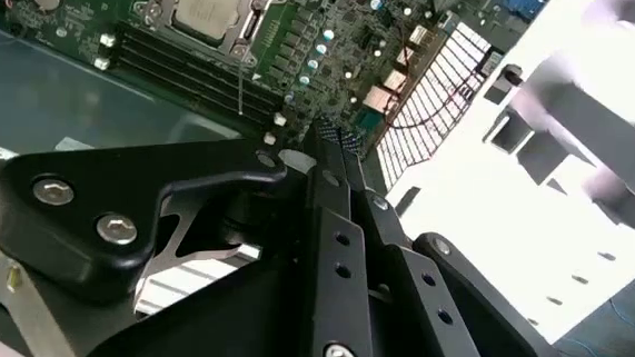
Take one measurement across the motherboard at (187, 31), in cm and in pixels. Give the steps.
True size ≈ 29.8 cm
Opposite edges: (26, 31), (412, 31)
Size in pixels = 412 - 26 = 386 px
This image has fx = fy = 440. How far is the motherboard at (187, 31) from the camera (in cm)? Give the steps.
Distance from the camera = focal length × true size / size in pixels = 440 × 29.8 / 386 = 34.0 cm
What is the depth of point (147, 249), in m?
0.07
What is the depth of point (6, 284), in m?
0.07
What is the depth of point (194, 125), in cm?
37.2
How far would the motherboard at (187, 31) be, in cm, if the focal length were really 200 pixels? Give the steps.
Distance from the camera = focal length × true size / size in pixels = 200 × 29.8 / 386 = 15.4 cm
